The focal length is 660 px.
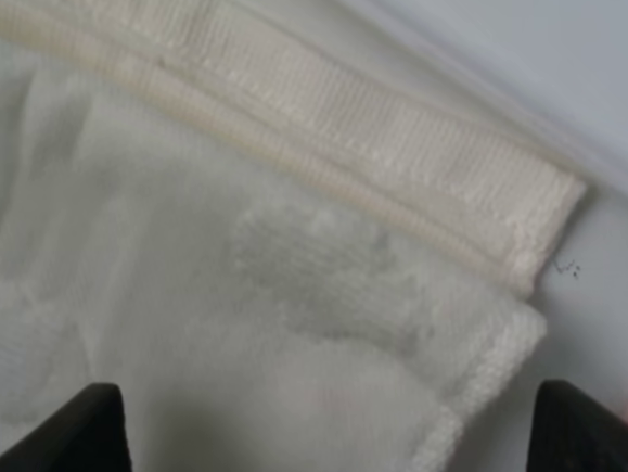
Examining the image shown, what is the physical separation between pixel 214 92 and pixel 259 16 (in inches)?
0.68

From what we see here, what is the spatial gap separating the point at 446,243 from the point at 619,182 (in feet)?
0.114

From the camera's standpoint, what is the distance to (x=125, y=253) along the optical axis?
0.122m

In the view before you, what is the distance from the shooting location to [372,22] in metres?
0.128

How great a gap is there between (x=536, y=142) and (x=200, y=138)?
2.51 inches

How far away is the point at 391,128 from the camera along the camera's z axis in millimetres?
130

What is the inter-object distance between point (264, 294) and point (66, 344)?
0.133 feet

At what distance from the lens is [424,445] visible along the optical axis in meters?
0.124

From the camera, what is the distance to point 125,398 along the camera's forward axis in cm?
12.9

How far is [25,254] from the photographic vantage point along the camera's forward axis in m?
0.125

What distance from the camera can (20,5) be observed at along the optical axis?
13.2cm

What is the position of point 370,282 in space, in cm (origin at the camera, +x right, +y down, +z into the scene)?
(1.0, 0.8, 11.7)

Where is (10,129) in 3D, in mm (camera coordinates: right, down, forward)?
(-54, -19, 117)

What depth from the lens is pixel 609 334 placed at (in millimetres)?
134

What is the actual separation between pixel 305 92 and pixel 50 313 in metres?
0.065

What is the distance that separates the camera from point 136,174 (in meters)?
0.117

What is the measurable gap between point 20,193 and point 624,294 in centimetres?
11.7

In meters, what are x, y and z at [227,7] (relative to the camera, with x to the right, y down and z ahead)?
(-0.017, -0.045, 0.130)
